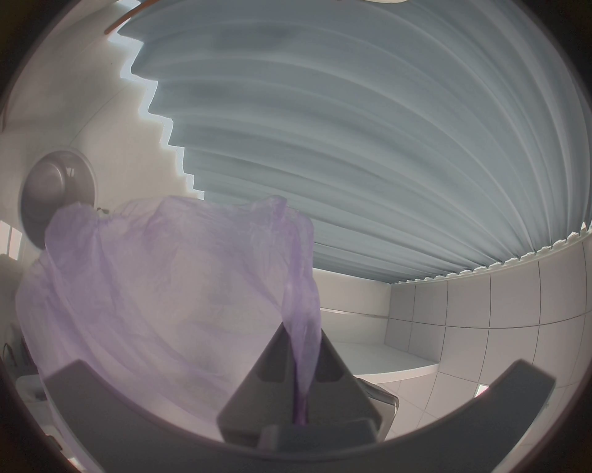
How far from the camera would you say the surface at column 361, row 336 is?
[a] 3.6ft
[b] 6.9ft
b
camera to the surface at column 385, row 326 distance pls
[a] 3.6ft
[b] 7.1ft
b
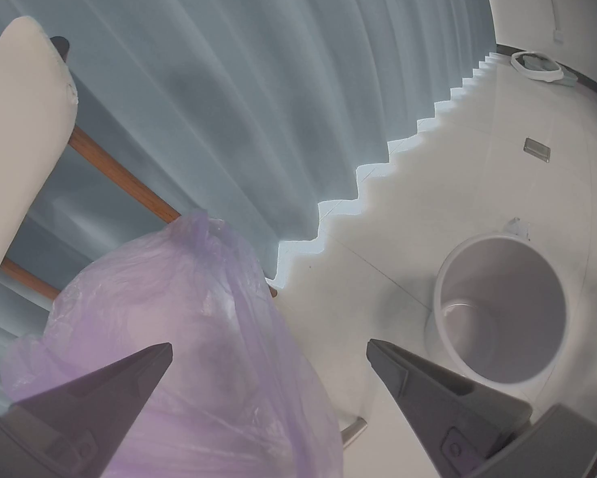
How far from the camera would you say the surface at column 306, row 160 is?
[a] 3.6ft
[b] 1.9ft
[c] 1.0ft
b
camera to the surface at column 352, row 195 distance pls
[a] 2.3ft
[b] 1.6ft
a
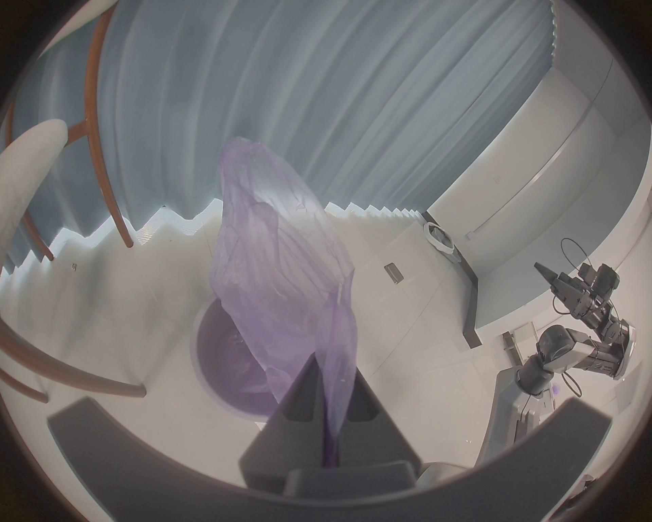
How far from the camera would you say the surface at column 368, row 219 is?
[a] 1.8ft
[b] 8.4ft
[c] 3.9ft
c
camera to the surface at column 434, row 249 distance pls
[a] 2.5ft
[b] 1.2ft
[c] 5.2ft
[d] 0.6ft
c
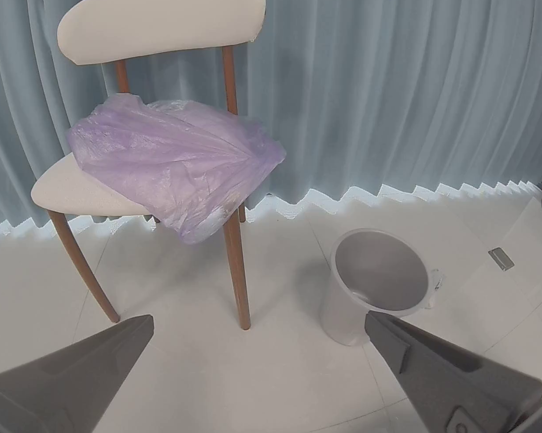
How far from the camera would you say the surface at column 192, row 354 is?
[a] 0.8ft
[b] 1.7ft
b
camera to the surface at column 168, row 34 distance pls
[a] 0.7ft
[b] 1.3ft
b
